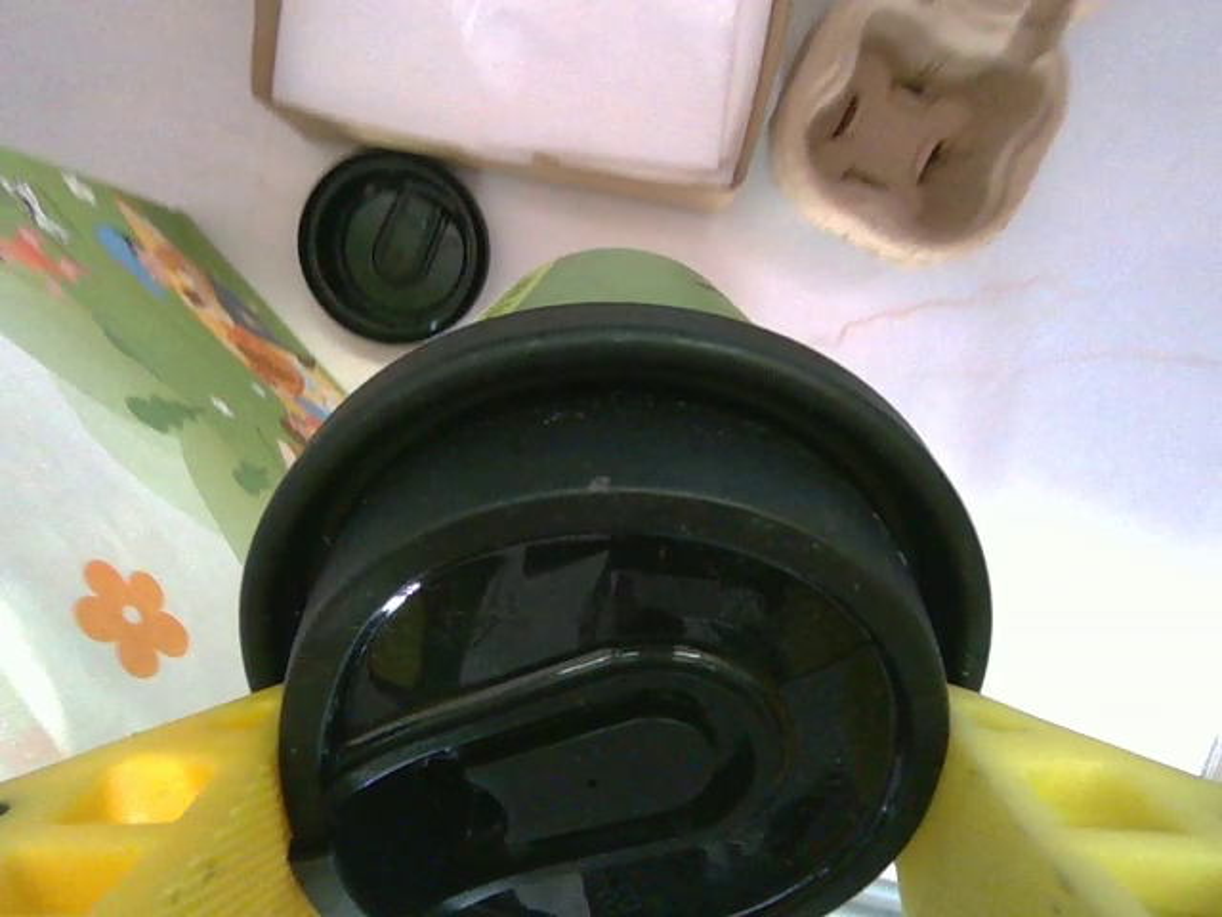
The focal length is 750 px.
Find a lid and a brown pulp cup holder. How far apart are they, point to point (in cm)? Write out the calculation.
Lid: pixel (392, 237), depth ≈ 36.2 cm
Brown pulp cup holder: pixel (923, 106), depth ≈ 33.3 cm
Difference across the image ≈ 25.1 cm
Depth difference = 36.2 - 33.3 = 2.9 cm
Total distance = √(difference across the image² + depth difference²) = √(25.1² + 2.9²) = 25.3 cm
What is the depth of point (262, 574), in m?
0.085
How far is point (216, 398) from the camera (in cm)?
25.0
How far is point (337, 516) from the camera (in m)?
0.084
